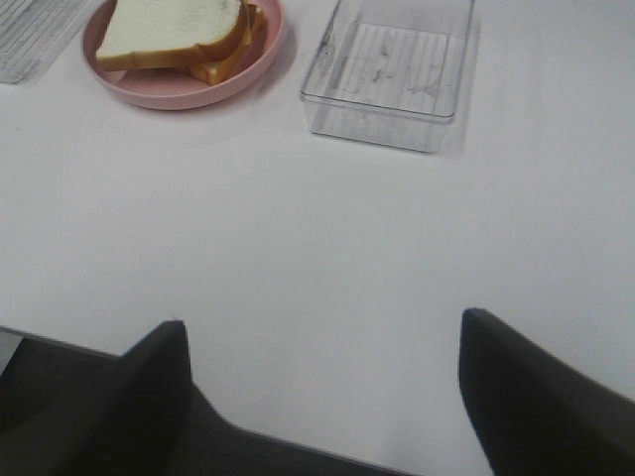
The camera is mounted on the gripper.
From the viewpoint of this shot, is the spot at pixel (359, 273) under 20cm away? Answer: no
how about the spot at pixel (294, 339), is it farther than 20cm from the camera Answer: yes
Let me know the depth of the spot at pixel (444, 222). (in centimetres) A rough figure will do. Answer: Around 40cm.
